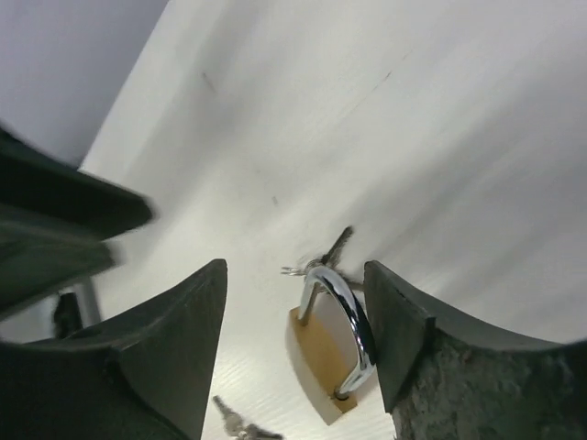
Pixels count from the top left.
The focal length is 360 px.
**Question:** In the actual world, the spot at [38, 226] is how far from the spot at [451, 276]? Report lengths in centimetres. Digits only.
**Answer:** 18.1

**Question:** Depth reading at the spot at [451, 276]? Report lengths in centimetres. Digits only.
**Answer:** 17.5

**Question:** How far is the spot at [323, 245] from me, looking through this camera? Report lengths in centimetres. Digits only.
**Answer:** 22.4

**Question:** Need depth of the spot at [38, 226] from the camera. Report lengths in centimetres. Digits only.
**Answer:** 13.6

